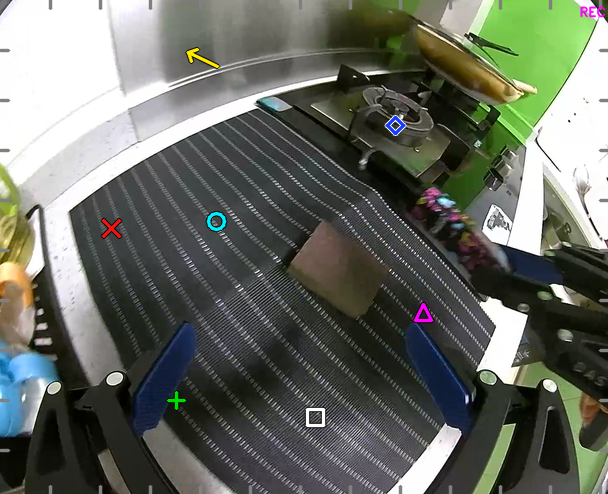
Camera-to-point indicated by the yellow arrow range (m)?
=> 0.234
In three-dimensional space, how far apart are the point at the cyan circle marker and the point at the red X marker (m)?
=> 0.118
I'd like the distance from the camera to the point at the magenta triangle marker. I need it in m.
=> 0.224
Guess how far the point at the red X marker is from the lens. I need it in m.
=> 0.211
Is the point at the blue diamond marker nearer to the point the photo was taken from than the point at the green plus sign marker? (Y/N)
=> N
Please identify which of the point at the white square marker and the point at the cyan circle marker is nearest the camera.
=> point at the white square marker
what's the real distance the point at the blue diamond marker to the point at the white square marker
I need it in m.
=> 0.350
